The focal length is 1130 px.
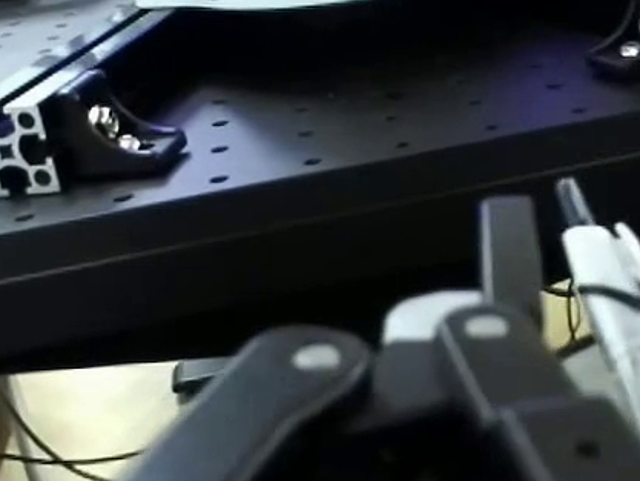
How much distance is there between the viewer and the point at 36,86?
0.39 m

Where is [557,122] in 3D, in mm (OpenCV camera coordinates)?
(78, -38, 360)

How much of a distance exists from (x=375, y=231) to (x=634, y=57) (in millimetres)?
112

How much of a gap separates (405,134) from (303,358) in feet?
0.86

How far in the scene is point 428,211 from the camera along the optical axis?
362mm

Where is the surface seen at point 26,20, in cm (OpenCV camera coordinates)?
(-16.7, -12.8, 66.9)

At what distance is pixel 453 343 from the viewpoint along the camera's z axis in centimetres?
12.4

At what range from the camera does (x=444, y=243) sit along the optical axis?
0.37m

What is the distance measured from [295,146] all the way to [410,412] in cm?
26.8

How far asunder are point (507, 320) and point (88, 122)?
276mm

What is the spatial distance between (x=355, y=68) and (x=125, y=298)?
0.476ft

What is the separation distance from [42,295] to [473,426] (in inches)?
10.65

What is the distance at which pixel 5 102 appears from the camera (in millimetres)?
385

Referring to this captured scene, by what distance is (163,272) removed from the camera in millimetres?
365

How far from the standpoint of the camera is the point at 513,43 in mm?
447

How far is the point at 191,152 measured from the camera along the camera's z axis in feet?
1.29

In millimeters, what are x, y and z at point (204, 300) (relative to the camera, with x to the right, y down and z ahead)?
(-35, 18, 369)

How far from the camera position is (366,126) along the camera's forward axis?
0.39 m
